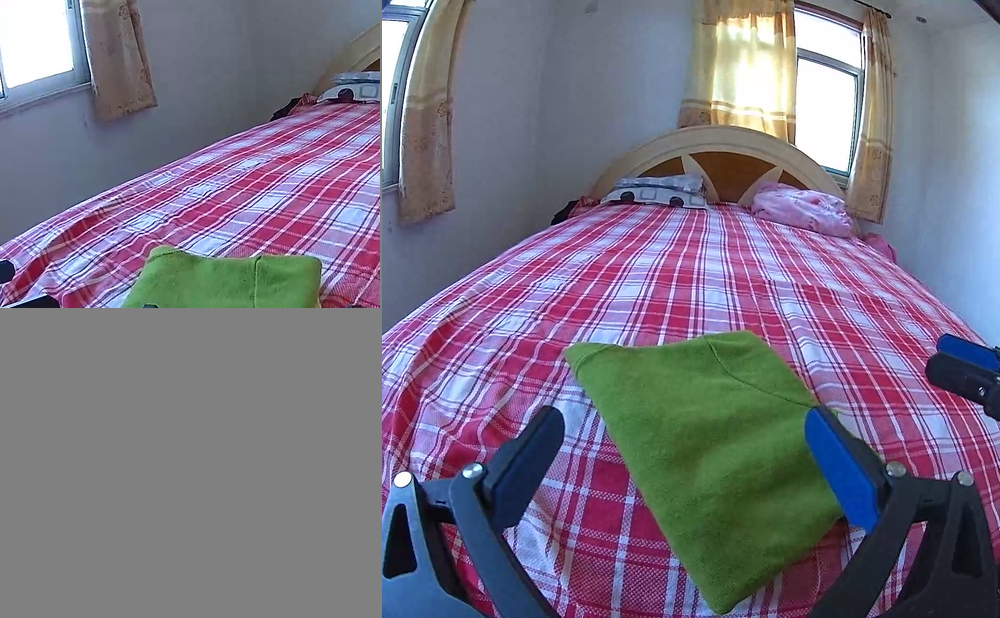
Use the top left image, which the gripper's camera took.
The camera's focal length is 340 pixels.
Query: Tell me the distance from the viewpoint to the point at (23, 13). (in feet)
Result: 4.5 ft.
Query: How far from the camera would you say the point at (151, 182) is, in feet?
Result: 2.6 ft.
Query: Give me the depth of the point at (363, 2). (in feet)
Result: 5.3 ft.
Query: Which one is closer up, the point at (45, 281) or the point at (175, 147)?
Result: The point at (45, 281).
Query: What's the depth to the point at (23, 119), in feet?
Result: 4.4 ft.
